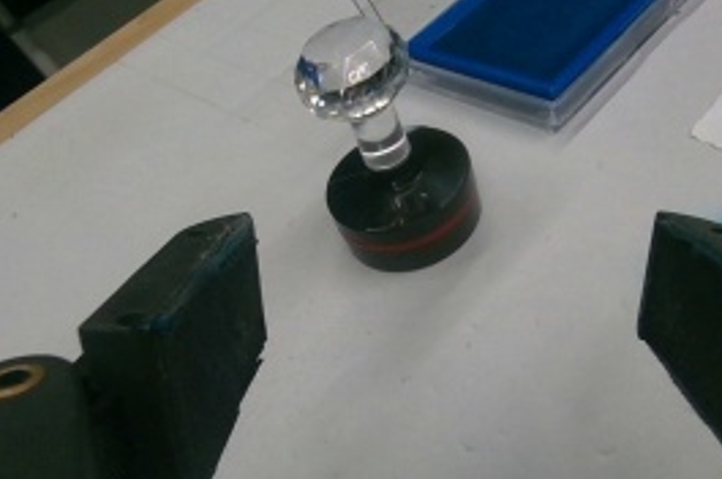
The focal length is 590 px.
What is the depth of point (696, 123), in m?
0.214
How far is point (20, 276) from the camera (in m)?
0.269
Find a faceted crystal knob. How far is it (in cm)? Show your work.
Position in the image: (352, 66)
Endpoints: (301, 93), (396, 93)
Size in the image = 396 - 301 = 95 px
Physical size ~ 2.8 cm
Distance from the camera = focal length * physical size / size in the image = 590 * 2.8 / 95 = 17.4 cm
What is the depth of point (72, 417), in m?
0.064
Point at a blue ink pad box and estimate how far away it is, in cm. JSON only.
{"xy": [532, 39], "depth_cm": 24.8}
